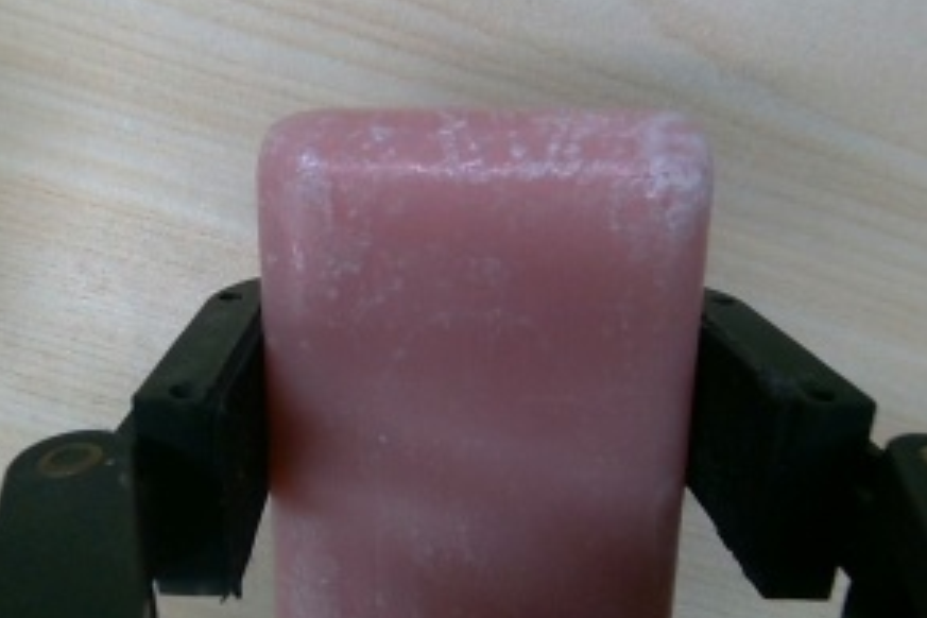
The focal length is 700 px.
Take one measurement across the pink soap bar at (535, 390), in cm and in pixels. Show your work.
Physical size ≈ 4.7 cm
Edge pixels: (269, 390), (689, 390)
Size in pixels = 689 - 269 = 420 px
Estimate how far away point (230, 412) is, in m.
0.07
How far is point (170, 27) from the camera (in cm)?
12.6
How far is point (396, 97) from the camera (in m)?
0.12
